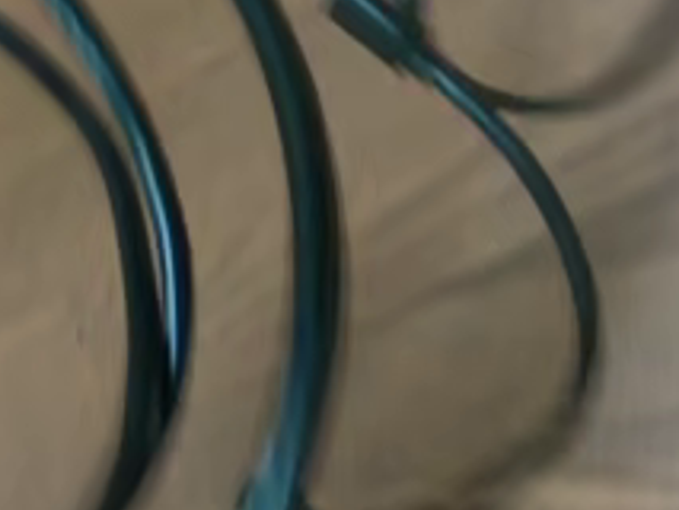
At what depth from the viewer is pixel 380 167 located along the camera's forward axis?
1.389 ft

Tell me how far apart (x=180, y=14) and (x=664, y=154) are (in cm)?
26.2

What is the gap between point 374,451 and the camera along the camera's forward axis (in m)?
0.406

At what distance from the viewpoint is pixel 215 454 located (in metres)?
0.461

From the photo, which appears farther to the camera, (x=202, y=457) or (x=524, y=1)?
(x=202, y=457)

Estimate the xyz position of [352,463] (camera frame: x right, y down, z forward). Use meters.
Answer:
(0.004, 0.082, 0.412)

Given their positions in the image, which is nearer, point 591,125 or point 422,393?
point 591,125

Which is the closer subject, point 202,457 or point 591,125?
point 591,125

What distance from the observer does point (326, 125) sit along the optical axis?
0.443m

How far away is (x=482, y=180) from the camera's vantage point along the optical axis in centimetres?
39.2

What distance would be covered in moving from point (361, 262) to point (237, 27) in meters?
0.139

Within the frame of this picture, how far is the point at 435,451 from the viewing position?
38.9 cm

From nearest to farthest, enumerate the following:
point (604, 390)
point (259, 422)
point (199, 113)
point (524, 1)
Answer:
point (604, 390), point (524, 1), point (259, 422), point (199, 113)

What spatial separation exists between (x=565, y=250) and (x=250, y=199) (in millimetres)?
155

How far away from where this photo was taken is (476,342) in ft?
1.262

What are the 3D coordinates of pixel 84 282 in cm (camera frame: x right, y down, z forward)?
(-13.7, 1.4, 54.3)

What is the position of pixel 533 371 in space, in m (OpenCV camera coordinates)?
(0.065, 0.040, 0.368)

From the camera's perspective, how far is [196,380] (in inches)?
18.82

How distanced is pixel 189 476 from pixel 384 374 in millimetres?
119

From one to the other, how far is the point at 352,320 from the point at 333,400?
3.4 cm

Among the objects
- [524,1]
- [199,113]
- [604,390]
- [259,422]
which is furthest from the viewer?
[199,113]

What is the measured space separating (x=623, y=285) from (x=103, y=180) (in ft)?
0.941

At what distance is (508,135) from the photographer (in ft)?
1.272
